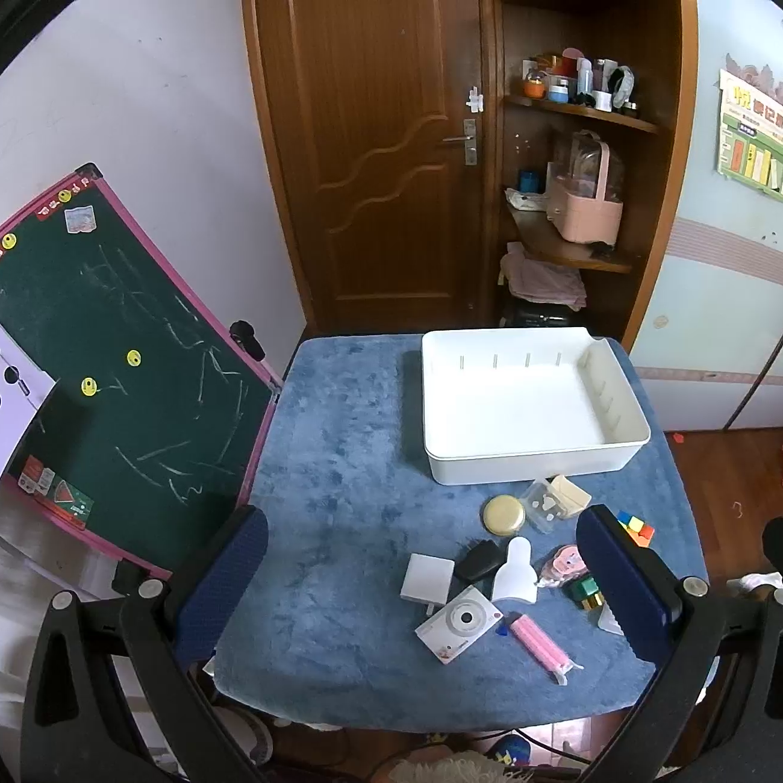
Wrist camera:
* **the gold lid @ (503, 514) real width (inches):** 2.3
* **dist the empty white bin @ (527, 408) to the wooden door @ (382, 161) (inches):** 44.3
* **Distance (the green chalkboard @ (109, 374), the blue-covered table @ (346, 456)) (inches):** 15.8
